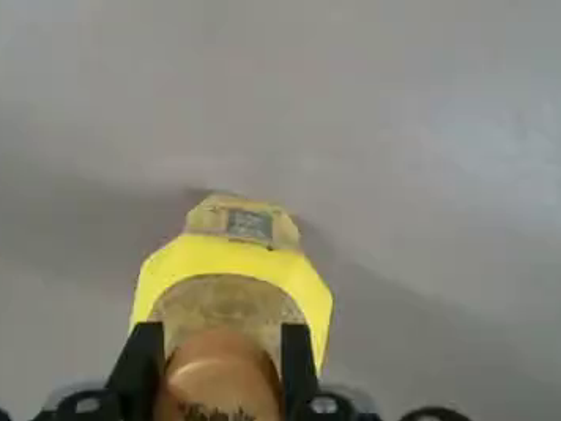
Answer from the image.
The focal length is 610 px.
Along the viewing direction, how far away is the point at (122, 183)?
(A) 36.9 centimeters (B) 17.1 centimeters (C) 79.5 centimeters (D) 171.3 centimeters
(A)
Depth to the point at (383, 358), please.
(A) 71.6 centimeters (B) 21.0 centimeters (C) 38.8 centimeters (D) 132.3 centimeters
(C)
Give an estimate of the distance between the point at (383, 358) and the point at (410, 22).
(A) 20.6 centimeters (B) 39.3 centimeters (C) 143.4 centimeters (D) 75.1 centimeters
(A)
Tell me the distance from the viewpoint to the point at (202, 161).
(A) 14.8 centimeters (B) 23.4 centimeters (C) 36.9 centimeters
(C)
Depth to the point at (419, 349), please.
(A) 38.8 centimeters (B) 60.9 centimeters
(A)
